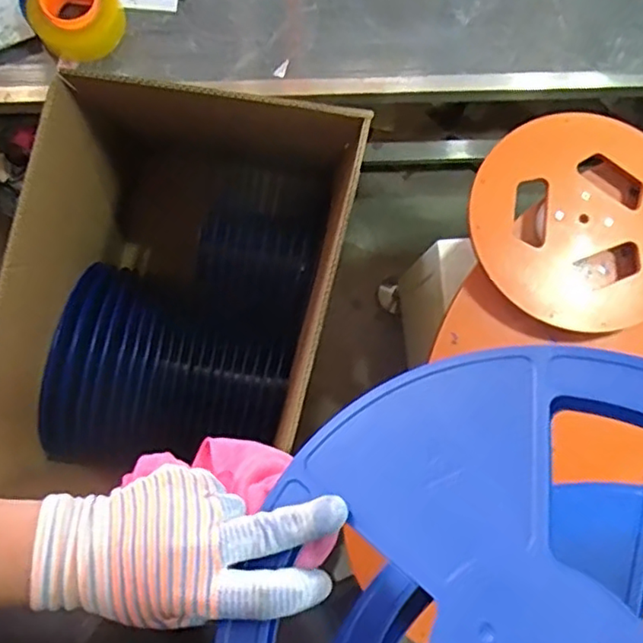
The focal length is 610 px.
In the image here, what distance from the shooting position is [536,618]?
0.30 meters

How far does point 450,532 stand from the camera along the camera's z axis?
331 millimetres

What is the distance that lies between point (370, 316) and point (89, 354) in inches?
23.64

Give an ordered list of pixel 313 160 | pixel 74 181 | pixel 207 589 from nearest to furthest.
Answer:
pixel 207 589 → pixel 74 181 → pixel 313 160

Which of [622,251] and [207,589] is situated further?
[622,251]

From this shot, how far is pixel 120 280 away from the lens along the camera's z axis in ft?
3.11

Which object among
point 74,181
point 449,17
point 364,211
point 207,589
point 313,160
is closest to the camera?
point 207,589

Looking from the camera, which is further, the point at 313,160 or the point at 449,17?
the point at 313,160

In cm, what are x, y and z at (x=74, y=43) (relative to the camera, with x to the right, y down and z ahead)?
(-36.9, -41.5, 86.4)

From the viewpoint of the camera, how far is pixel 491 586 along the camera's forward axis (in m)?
0.31

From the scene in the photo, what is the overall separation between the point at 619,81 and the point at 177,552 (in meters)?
0.91

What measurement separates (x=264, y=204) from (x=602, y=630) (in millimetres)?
955

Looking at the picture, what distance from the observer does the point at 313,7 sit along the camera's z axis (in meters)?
0.89

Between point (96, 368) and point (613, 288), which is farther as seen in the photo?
point (96, 368)

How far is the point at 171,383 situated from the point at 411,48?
2.066 feet

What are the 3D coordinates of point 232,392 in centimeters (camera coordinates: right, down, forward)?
(-14.0, 11.0, 95.4)

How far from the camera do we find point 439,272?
90.4 centimetres

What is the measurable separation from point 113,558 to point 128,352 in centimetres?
60.4

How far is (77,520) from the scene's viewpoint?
356 millimetres

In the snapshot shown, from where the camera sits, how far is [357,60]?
90.4cm

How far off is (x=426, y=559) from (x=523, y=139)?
0.60 meters

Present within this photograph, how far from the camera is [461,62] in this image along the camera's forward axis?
36.66 inches

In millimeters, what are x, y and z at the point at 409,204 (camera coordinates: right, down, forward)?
(194, -264, 1369)
